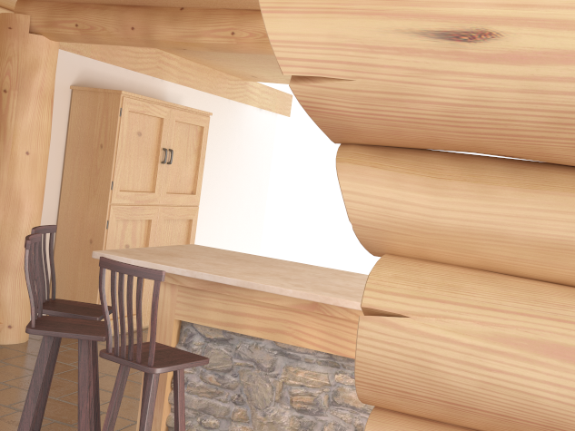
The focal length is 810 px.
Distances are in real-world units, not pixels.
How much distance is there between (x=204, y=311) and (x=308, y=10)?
2407 mm

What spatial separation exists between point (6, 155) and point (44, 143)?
368mm

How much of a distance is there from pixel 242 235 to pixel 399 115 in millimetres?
9695

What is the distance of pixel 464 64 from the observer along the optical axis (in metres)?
2.17

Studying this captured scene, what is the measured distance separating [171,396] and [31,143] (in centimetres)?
345

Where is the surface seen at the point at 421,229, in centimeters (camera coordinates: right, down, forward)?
(39, 4, 235)

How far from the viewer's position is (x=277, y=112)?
12.4 m

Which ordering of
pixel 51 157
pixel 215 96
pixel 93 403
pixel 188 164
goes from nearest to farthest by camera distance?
pixel 93 403
pixel 51 157
pixel 188 164
pixel 215 96

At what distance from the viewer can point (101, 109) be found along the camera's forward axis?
7632 millimetres

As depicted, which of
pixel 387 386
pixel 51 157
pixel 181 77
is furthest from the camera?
pixel 181 77

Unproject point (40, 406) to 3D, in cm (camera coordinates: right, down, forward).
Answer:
(-157, 121, 505)

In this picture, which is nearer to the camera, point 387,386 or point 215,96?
point 387,386

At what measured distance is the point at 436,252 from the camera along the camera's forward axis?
2.37 m

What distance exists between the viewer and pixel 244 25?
6.14m

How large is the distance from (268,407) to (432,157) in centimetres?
231

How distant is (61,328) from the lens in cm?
426

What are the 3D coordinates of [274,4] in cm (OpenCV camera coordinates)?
(-4, -62, 239)

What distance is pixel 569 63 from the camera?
6.74 feet

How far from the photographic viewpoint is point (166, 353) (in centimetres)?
404

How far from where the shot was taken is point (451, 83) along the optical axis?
2.18 metres

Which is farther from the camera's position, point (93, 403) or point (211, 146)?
point (211, 146)

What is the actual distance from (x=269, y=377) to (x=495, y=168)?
2319 millimetres

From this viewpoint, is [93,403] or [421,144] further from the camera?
[93,403]
